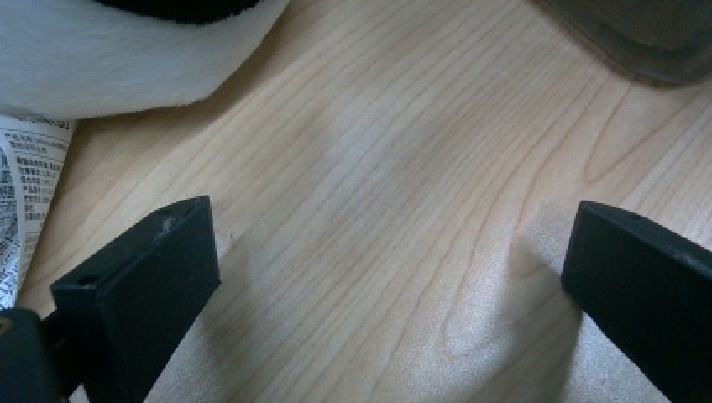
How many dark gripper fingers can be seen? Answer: Two fingers
Give me the range from the camera to the printed paper tag @ (24, 187). No need to be exact. Answer: 4 inches
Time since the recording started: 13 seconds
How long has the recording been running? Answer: The recording has been running for 13 seconds.
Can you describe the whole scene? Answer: An open black gripper is over a light wood-grain surface. At the top left is part of a fuzzy white and black item, with a piece of printed white material below it at the left edge. Part of a dark, smooth object shows in the top right corner.
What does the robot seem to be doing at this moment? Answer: It seems to be holding its gripper open over a tabletop, with nothing between the fingers.
Compute the depth of point (62, 165) in camera coordinates. No need to be exact. Answer: 4 inches
Based on this photo, what's the distance between point (556, 94) and the printed paper tag @ (24, 187)? No need to be exact. Answer: 6 inches
